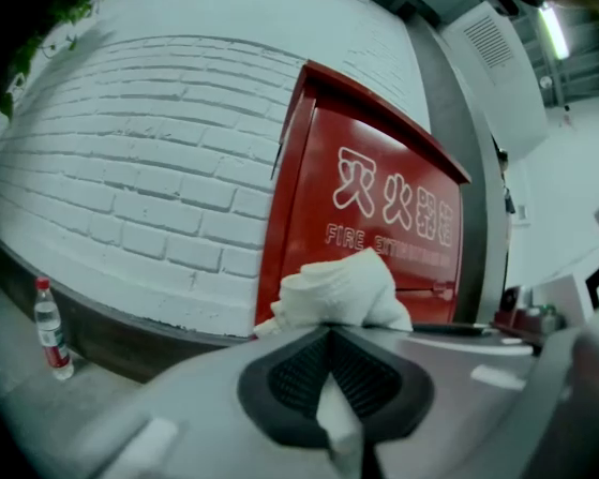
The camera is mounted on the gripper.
In terms of distance from the camera, does the spot at (393, 125) exceed the spot at (195, 241)?
(A) Yes (B) No
(B)
Tell me the depth offset from the spot at (343, 164) to the spot at (251, 198).
(A) 96 mm (B) 21 mm (C) 205 mm (D) 45 mm
(C)
Say how far the spot at (195, 241) is from the spot at (190, 286).
(A) 48 mm (B) 96 mm (C) 25 mm (D) 12 mm
(B)
What is the direct line distance between the spot at (393, 125) and the spot at (179, 312)?
(A) 996 mm (B) 499 mm
(B)
The spot at (393, 206) — depth?
(A) 327 mm (B) 159 mm (C) 38 mm (D) 77 mm
(B)
How far apart, point to point, are the spot at (343, 164) and the spot at (393, 206)?
(A) 73 mm (B) 47 mm (C) 31 mm
(A)
What's the range from the camera to the spot at (179, 312)?
(A) 190 mm (B) 286 mm
(B)
